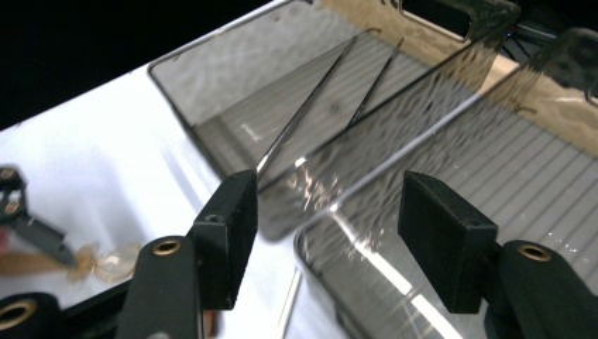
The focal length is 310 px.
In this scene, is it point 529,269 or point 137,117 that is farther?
point 137,117

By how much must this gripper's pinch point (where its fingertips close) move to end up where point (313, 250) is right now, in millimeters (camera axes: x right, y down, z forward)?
(0, 39, 59)

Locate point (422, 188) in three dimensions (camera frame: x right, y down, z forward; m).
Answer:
(0.035, 0.005, 0.087)

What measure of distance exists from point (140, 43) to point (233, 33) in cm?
27.8

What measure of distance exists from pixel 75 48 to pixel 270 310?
17.94 inches

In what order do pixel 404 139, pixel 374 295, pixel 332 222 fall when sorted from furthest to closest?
pixel 404 139 → pixel 374 295 → pixel 332 222

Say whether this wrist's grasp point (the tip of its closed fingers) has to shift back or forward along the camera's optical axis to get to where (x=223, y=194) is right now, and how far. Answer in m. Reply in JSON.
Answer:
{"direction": "back", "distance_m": 0.031}

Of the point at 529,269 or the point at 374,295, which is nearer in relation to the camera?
the point at 529,269

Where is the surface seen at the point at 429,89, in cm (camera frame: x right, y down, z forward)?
(9.5, -5.8, 22.1)

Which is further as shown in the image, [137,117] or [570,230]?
[137,117]

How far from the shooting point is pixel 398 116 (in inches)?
8.50

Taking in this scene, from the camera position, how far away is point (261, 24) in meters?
0.28

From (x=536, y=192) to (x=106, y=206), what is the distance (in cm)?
34.7

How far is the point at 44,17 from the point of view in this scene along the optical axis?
39.8 centimetres

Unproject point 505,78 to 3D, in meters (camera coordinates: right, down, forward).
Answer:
(0.136, -0.060, 0.200)

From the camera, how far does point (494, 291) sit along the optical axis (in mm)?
67

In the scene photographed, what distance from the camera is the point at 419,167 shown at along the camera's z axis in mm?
207

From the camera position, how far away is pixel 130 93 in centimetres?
34.2

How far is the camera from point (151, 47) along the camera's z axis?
1.552 ft

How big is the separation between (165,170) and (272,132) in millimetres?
104

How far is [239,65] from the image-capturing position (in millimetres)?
290

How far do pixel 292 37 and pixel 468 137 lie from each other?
18.9 cm

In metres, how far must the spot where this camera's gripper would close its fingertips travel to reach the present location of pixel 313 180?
0.08

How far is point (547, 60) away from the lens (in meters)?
0.23

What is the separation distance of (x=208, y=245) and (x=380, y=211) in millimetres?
163

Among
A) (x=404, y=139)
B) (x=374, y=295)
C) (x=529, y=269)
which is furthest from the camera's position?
(x=404, y=139)

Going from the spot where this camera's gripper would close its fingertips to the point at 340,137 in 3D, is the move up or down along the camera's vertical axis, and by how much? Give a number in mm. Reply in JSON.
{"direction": "up", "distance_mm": 25}
